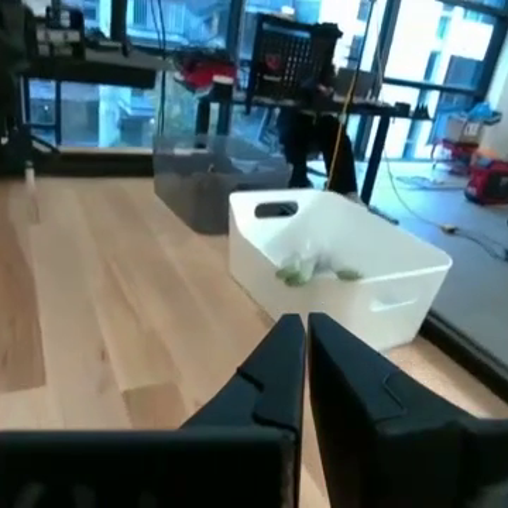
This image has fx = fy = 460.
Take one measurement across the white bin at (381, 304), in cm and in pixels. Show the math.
Actual size ≈ 19.7 cm
Opposite edges: (230, 233), (435, 296)
Size in the image = sqrt((435 - 230)^2 + (296 - 233)^2) = 214 px
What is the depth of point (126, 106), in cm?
336.3
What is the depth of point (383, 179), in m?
4.207
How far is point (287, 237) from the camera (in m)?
0.523
